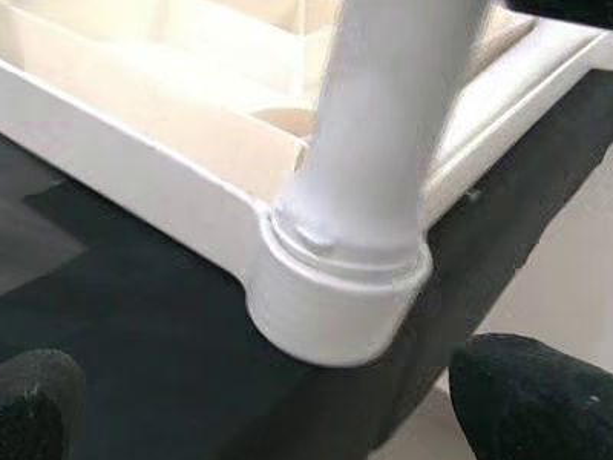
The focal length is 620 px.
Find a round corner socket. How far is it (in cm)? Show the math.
Location: (328, 319)
Edges: (247, 285), (408, 308)
Apparent size = sqrt((408 - 247)^2 + (308 - 285)^2) = 163 px
Physical size ≈ 5.5 cm
Distance from the camera = focal length * physical size / apparent size = 620 * 5.5 / 163 = 20.9 cm
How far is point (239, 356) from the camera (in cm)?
21.2
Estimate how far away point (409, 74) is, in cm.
15.6
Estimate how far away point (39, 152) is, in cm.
28.4
